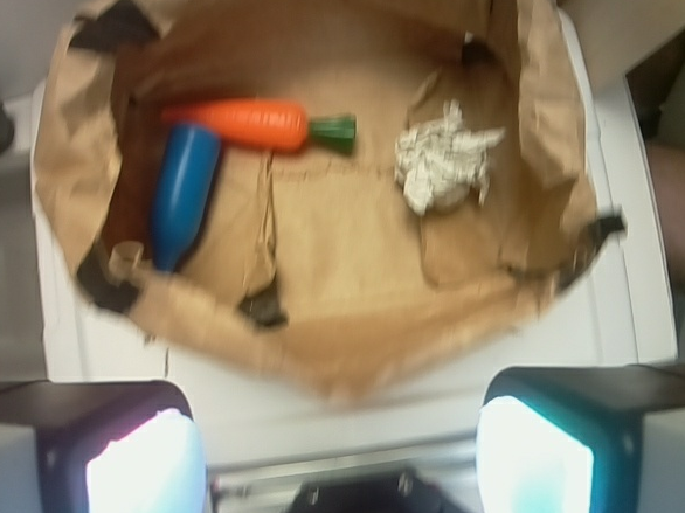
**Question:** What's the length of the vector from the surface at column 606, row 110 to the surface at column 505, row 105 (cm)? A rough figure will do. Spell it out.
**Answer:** nine centimetres

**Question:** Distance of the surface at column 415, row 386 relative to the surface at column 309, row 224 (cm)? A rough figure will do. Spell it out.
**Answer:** thirteen centimetres

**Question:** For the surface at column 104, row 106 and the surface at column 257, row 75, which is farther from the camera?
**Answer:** the surface at column 257, row 75

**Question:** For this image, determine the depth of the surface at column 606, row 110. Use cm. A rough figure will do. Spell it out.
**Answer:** twenty-eight centimetres

